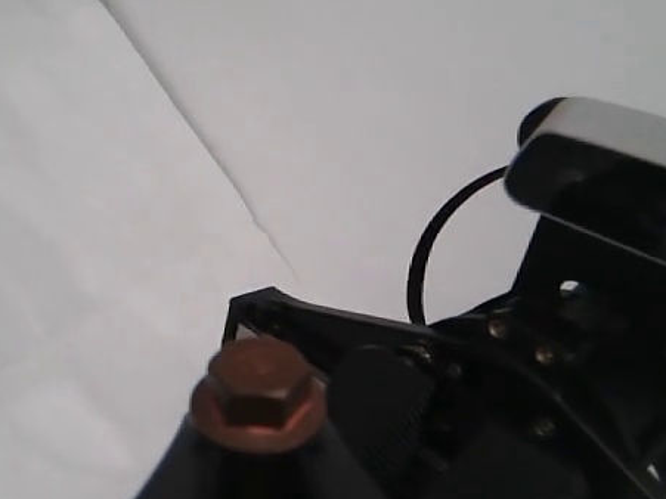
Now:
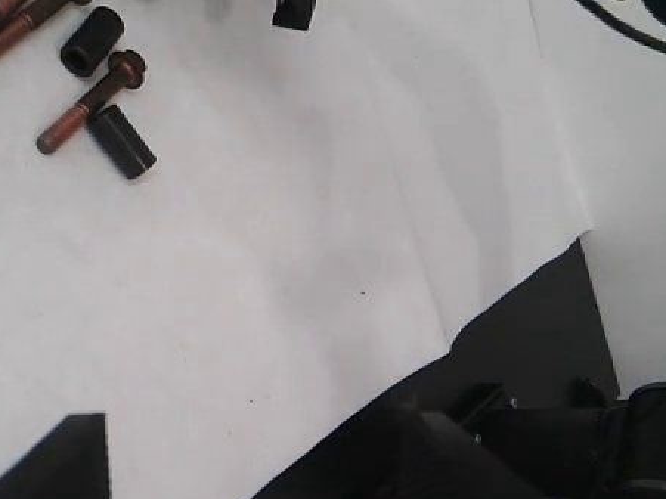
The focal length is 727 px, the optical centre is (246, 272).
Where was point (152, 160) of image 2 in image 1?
out of view
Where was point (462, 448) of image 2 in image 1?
on the gripper
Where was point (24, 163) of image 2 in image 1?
out of view
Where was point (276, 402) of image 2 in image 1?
out of view
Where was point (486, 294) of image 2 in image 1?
out of view
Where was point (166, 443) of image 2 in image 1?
out of view
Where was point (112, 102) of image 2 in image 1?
out of view
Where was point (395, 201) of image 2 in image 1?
out of view
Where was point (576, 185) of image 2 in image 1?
hidden
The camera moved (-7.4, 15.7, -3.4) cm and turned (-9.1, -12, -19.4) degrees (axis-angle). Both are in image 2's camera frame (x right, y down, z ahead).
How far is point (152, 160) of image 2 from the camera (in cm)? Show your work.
Same point in image 1: out of view, so can't triangulate
Depth by eye ≈ 36.4 cm
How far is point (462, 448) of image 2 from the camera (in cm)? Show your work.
Same point in image 1: it moves with the camera, so can't triangulate
Depth by eye ≈ 10.1 cm
